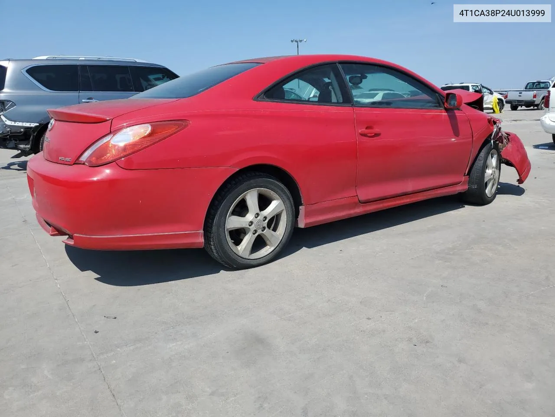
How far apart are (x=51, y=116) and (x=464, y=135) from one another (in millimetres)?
3531

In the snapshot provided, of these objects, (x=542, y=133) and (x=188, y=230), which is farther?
(x=542, y=133)

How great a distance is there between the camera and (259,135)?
3.24 meters

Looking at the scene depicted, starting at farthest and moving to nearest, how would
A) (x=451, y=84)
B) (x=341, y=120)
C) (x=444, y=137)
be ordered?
(x=451, y=84), (x=444, y=137), (x=341, y=120)

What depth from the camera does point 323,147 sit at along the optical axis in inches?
140

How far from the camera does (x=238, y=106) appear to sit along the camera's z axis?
10.5ft

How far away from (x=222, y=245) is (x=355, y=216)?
1308 millimetres

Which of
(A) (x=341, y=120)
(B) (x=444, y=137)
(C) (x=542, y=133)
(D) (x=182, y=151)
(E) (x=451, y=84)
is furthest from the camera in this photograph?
(E) (x=451, y=84)

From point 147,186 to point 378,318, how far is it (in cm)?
148

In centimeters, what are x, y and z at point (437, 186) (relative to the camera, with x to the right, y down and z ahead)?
(146, -20, 454)

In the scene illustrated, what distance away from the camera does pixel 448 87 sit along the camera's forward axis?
85.9 ft

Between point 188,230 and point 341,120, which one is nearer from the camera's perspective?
point 188,230

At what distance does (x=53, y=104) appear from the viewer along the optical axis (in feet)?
25.7

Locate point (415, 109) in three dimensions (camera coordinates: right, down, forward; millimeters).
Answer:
(1184, -846, 4262)

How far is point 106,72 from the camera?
8.54m

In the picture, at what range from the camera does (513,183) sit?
6.30 meters

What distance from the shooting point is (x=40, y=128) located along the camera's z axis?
7613mm

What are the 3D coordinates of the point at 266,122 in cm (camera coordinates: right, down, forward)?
(-8, -57, 329)

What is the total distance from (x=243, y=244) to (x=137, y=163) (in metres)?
0.91

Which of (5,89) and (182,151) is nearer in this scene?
(182,151)

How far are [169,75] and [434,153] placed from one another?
20.8 ft

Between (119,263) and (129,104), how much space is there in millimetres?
1166

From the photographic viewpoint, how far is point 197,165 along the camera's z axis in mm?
2986
